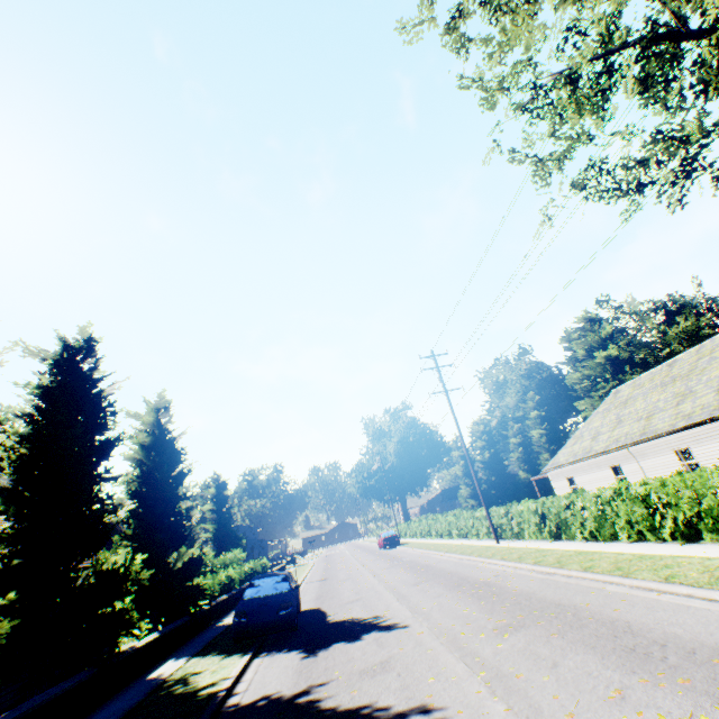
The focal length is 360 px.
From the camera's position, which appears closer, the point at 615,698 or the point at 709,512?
the point at 615,698

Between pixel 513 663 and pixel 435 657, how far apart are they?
1571 millimetres

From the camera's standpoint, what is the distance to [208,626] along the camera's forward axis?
1563 centimetres

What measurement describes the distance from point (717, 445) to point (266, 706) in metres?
21.8

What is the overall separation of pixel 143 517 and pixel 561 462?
2853 cm

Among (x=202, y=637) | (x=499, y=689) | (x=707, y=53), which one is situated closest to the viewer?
(x=499, y=689)

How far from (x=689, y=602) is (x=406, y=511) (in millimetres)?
71029

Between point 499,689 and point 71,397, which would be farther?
point 71,397

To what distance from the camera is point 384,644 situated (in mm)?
7988

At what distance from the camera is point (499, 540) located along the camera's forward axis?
67.0 feet

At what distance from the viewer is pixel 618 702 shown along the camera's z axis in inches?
160

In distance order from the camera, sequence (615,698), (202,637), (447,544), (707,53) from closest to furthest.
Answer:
(615,698)
(707,53)
(202,637)
(447,544)

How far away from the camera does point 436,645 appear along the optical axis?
716cm

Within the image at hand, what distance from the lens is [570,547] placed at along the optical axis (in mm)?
13312

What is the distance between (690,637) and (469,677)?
10.5 feet

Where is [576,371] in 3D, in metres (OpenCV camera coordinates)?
(35.02, 1.90, 57.91)

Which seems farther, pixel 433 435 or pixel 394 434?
pixel 433 435

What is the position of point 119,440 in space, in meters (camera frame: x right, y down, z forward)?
(-7.78, 2.64, 11.66)

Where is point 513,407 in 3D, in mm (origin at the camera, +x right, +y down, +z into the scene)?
(27688, 8558, 64438)

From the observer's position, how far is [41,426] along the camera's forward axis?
34.5 feet

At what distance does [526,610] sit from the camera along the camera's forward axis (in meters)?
7.92

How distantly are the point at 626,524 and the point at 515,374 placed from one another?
5901 cm

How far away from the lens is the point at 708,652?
15.2 ft
